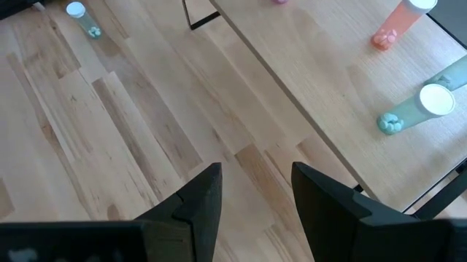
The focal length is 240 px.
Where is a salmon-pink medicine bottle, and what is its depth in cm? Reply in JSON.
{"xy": [412, 14], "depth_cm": 20.8}
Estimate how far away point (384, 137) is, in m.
0.234
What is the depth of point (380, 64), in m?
0.258
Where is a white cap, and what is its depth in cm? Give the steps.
Location: (435, 95)
Edges: (423, 87), (449, 113)
Size in the image = sqrt((449 - 423)^2 + (113 - 87)^2) = 37 px
True size: about 2.6 cm
Distance = focal length * true size / size in the image = 240 * 2.6 / 37 = 16.9 cm
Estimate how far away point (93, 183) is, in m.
0.359
